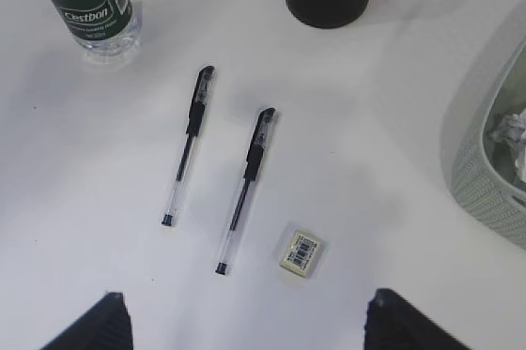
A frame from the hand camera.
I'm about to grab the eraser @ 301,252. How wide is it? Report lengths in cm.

3 centimeters

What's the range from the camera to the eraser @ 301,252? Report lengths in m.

0.36 meters

